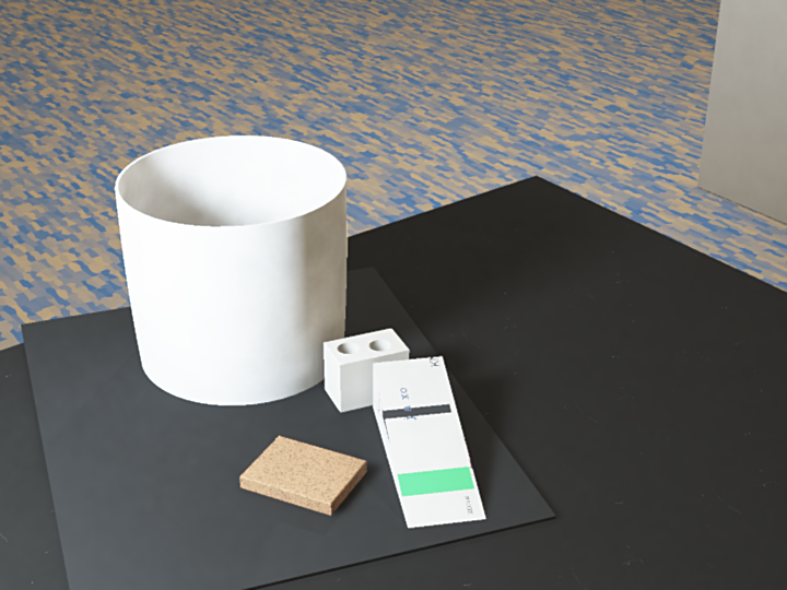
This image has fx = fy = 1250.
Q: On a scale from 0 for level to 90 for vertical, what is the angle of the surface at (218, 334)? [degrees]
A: 88 degrees
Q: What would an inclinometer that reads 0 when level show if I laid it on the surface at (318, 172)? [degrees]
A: 90 degrees
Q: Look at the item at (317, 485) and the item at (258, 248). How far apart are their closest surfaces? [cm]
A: 7.1 centimetres
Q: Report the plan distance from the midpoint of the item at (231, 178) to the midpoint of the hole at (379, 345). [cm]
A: 15.5 centimetres
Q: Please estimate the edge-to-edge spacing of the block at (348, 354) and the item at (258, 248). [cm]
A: 0.9 centimetres
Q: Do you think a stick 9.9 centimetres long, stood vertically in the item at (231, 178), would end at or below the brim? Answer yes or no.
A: Yes
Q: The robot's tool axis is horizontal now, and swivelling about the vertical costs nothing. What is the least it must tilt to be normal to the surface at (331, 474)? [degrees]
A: 90 degrees
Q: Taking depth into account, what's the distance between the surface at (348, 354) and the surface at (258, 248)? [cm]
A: 13.2 centimetres
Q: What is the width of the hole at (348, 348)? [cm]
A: 2.0 centimetres
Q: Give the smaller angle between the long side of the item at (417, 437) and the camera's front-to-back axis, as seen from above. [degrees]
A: 10 degrees
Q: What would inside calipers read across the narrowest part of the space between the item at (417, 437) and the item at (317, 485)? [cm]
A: 2.1 centimetres
